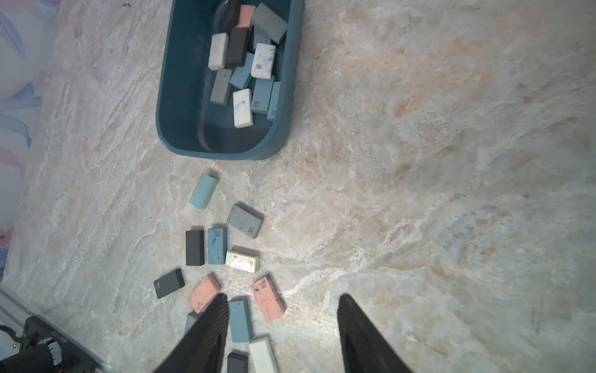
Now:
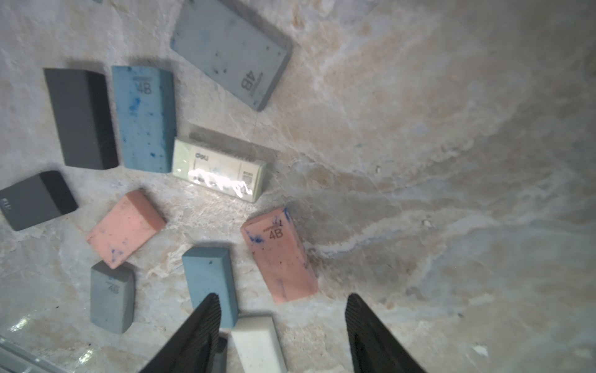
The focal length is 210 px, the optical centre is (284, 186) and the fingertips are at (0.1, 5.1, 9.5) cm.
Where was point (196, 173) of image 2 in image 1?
[233, 263]
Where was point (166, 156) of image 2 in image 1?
[223, 258]
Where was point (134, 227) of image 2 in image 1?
[209, 290]
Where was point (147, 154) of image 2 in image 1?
[216, 257]
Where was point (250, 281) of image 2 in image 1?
[257, 315]
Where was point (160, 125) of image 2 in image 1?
[222, 246]
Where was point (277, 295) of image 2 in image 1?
[267, 318]
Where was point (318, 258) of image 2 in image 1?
[284, 298]
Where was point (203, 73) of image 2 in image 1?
[236, 228]
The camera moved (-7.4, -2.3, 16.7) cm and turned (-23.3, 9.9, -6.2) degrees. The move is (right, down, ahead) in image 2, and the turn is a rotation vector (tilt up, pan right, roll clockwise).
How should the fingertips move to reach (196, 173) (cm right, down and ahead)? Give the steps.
Match in image 1: (233, 263)
Lens distortion: small
Without the rotation = (233, 263) rotated by (23.3, -9.9, 6.2) degrees = (193, 168)
Shift in y = 168 - 173 = -5 px, too small to triangulate
Depth by eye ≈ 9.9 cm
Right of the camera = (x - centre x) * depth / focal length = (196 - 284) * 9.9 / 210 = -4.1 cm
Down from the camera = (y - centre y) * depth / focal length = (173 - 186) * 9.9 / 210 = -0.6 cm
Offset = (right, down, depth) - fingertips = (-4.1, -0.6, 9.9) - (0.1, 5.1, 9.5) = (-4.2, -5.7, 0.4) cm
Is that point where the fingertips would close? no
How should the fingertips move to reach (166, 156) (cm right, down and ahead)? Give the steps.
Match in image 1: (223, 258)
Lens distortion: small, but non-square pixels can throw off triangulation
Depth by eye ≈ 10.2 cm
Right of the camera ≈ -5.7 cm
Down from the camera ≈ -1.3 cm
Offset = (right, down, depth) - fingertips = (-5.7, -1.3, 10.2) - (0.1, 5.1, 9.5) = (-5.8, -6.4, 0.7) cm
Is that point where the fingertips would close? no
